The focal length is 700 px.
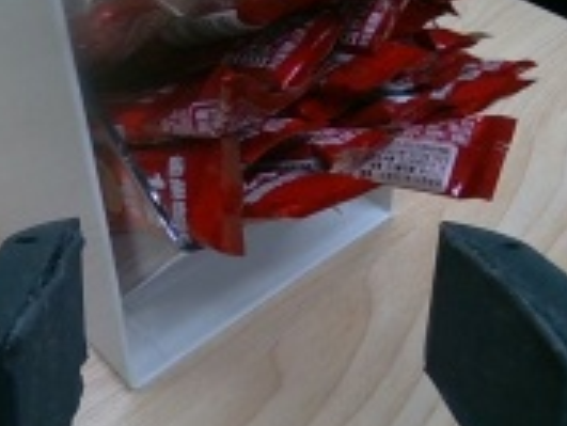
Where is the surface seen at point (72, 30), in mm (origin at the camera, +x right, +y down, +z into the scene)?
(-49, -42, 156)

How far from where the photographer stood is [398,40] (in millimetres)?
208

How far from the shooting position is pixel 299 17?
0.553ft

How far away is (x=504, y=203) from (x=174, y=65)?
0.638 feet

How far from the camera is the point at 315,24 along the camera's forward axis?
16.6cm

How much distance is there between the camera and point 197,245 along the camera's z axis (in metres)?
0.17

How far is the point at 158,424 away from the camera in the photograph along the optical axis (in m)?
0.21

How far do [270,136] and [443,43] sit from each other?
0.08m

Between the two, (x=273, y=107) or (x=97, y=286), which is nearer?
(x=273, y=107)

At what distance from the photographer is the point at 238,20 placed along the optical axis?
5.91 inches

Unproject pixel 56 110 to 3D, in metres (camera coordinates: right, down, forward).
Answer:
(-0.058, -0.026, 0.171)

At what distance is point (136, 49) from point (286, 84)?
1.52 inches

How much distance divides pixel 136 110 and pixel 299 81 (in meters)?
0.04

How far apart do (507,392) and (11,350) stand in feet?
0.18

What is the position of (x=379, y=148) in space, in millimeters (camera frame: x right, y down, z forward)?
(23, -16, 181)

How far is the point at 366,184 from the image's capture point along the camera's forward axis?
6.46 inches

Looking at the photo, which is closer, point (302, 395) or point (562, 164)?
point (302, 395)

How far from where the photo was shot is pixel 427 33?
21.6 cm

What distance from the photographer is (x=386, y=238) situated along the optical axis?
0.29 meters

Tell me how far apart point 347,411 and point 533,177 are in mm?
165

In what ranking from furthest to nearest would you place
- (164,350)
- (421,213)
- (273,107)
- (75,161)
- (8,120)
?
(421,213)
(164,350)
(8,120)
(75,161)
(273,107)

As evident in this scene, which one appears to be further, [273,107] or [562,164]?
[562,164]

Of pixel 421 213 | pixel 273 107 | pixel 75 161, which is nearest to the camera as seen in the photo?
pixel 273 107
